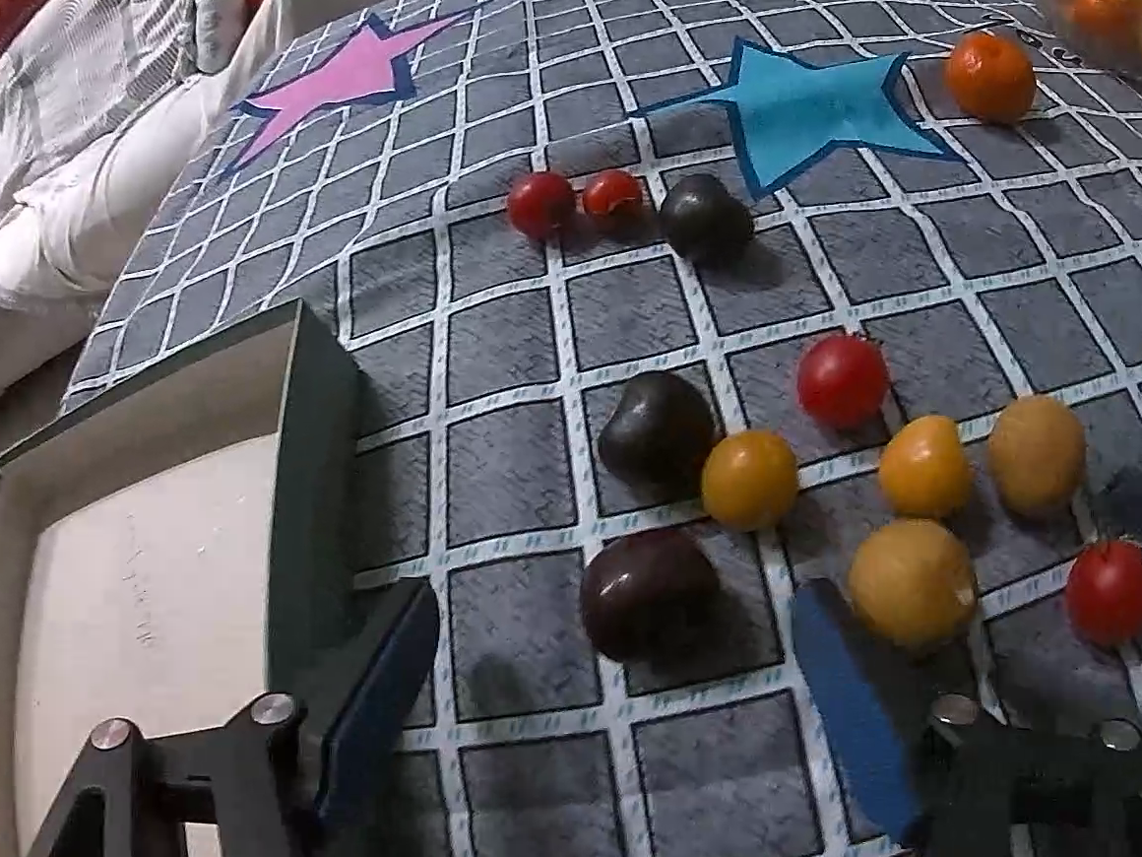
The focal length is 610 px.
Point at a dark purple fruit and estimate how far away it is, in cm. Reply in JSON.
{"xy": [648, 591], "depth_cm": 11.1}
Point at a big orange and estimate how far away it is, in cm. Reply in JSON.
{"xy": [992, 85], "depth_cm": 17.3}
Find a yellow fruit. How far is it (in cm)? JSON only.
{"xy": [911, 578], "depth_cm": 9.8}
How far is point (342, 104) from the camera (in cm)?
31.3
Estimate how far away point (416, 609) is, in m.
0.101
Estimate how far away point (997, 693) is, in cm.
10.0
